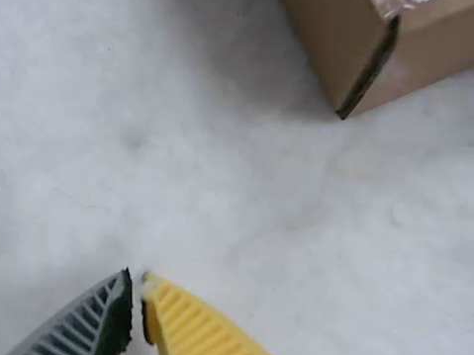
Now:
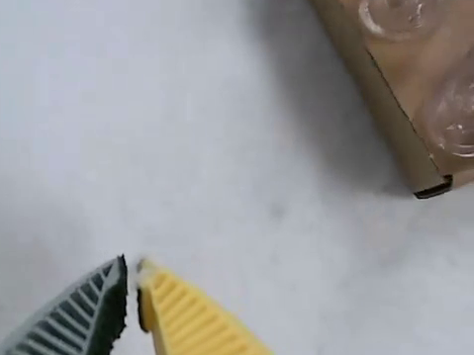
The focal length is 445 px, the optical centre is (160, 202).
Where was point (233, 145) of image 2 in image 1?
[86, 25]
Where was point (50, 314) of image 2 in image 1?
on the gripper
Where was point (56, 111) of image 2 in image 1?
out of view
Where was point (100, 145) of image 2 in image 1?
out of view
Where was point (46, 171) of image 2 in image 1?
out of view
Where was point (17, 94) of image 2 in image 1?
out of view
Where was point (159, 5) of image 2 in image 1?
out of view
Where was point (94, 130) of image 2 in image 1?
out of view
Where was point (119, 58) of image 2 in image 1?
out of view
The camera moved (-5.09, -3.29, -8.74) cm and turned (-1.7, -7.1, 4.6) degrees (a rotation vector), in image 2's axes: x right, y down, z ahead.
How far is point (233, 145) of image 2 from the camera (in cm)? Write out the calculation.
Match in image 1: (86, 25)
Lens distortion: small
With the camera's turn undone = (86, 25) rotated by (1.7, 7.1, -4.6) degrees = (127, 17)
Shift in y = 17 - 145 = -128 px
Pixels from centre = 17 - 202 = -185 px
Depth = (focal length * move down - pixels from centre * move ahead) / shift = (445 * (-3.29) - (-185) * (-8.74)) / (-128) = (-1464.05 - 1616.9) / (-128) = -3080.95 / (-128) = 24.1 cm
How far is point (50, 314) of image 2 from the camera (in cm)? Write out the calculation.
Match in image 1: it moves with the camera, so can't triangulate
Depth: about 10.5 cm
